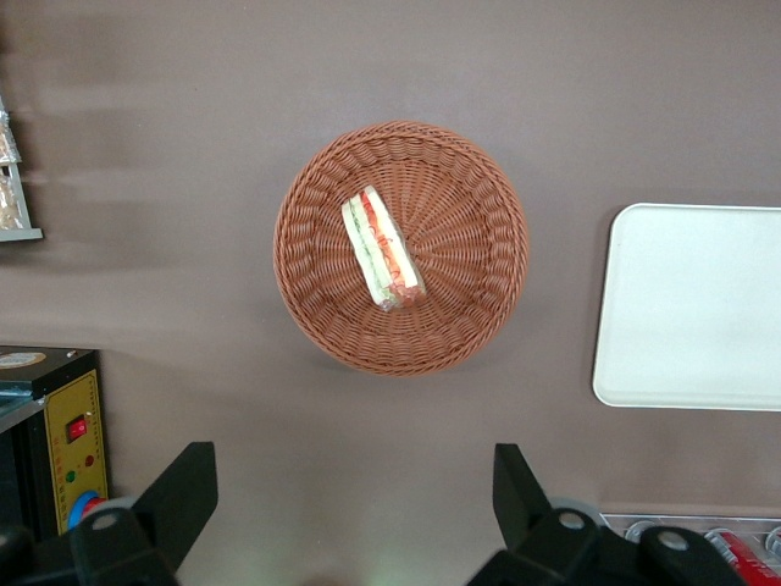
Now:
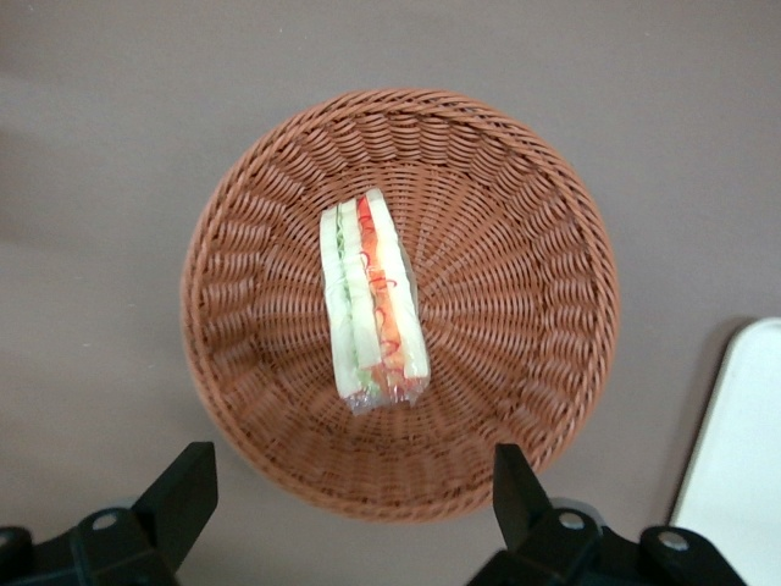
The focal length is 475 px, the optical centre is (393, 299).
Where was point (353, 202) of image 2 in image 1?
[358, 196]
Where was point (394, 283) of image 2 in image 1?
[391, 240]
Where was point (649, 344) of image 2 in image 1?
[561, 237]
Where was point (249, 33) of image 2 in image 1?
[269, 105]
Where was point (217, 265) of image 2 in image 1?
[290, 252]
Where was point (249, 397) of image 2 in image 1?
[326, 323]
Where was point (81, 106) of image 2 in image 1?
[183, 176]
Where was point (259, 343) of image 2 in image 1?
[323, 291]
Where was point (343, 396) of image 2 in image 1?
[378, 304]
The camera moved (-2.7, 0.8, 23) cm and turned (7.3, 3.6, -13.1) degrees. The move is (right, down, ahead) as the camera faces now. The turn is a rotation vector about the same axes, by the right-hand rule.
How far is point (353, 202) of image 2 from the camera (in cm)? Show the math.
In image 1: (358, 196)
Lens distortion: small
With the camera's turn undone = (358, 196) rotated by (-7.3, -3.6, 13.1) degrees = (346, 249)
Parallax in y = 249 - 202 = 47 px
Pixels from centre = 249 - 299 = -50 px
Depth = (focal length * move down - pixels from centre * move ahead) / parallax = (475 * 0.8 - (-50) * 23) / 47 = (380 - (-1150)) / 47 = 1530 / 47 = 32.6 cm
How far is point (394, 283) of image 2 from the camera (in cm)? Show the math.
In image 1: (391, 240)
Lens distortion: small
With the camera's turn undone = (391, 240) rotated by (-7.3, -3.6, 13.1) degrees = (368, 298)
Parallax in x = 368 - 394 = -26 px
Pixels from centre = 368 - 393 = -25 px
Depth = (focal length * move right - pixels from centre * move ahead) / parallax = (475 * (-2.7) - (-25) * 23) / (-26) = (-1282.5 - (-575)) / (-26) = -707.5 / (-26) = 27.2 cm
